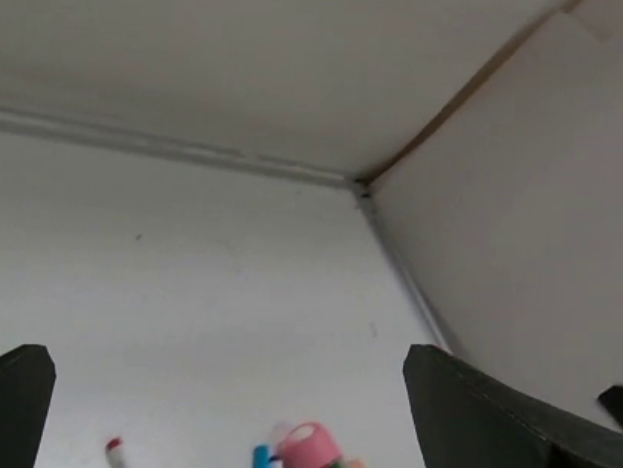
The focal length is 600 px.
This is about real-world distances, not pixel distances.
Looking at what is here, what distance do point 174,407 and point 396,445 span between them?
9.94 inches

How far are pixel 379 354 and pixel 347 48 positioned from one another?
348 millimetres

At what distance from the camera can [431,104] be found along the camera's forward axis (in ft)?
2.81

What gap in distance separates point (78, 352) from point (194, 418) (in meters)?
0.11

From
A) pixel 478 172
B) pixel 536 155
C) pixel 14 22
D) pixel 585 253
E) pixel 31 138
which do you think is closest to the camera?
pixel 14 22

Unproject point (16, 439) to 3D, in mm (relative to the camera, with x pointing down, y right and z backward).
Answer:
(44, -63, -119)

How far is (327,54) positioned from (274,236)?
21.3 centimetres

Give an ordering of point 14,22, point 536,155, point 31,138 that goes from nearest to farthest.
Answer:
point 14,22 → point 31,138 → point 536,155

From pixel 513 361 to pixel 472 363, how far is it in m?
0.06

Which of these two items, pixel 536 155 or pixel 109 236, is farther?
pixel 536 155

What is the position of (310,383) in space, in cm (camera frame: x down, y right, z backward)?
(14.9, -0.1, -59.0)

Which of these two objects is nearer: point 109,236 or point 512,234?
point 109,236

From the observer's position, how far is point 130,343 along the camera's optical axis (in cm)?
48.9

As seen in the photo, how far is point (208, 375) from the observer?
0.52m

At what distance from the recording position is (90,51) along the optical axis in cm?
57.5

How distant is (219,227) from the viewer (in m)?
0.66

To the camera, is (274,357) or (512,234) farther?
(512,234)

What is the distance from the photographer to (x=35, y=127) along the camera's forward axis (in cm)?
58.2

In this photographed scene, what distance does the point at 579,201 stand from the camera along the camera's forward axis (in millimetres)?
749

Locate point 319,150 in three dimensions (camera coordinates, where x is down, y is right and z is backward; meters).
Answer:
(-0.114, 0.010, -0.852)

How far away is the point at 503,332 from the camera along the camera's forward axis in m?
0.79

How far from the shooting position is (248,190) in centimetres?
72.9

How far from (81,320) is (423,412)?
40.2 cm
